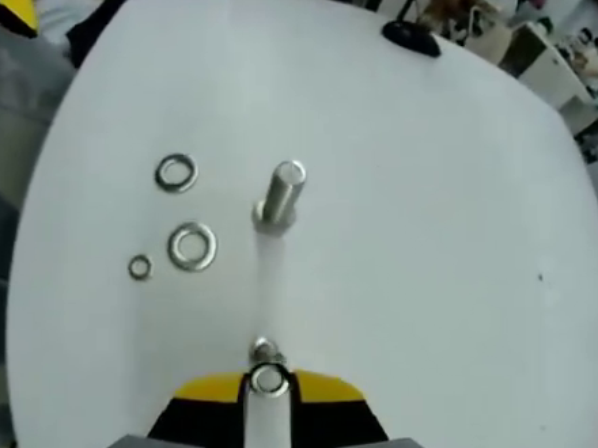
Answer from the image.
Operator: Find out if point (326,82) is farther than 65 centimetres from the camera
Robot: no
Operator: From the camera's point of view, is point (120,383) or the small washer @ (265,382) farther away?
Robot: point (120,383)
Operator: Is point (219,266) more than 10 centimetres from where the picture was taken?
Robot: yes
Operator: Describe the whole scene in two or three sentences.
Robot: A white table with a curved edge holds some metal hardware, including a bolt standing upright and several flat rings to its left. The black and yellow gripper is at the bottom of the view, with a small metal part right by its tip. Some cluttered background is visible past the table's edges.
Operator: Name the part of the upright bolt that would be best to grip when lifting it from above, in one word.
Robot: Shaft
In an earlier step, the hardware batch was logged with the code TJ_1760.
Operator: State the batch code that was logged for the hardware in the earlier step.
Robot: The hardware batch was logged with the code TJ_1760.
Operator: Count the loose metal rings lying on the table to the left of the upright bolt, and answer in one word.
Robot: Three
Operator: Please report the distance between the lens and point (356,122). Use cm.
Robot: 27.6 centimetres
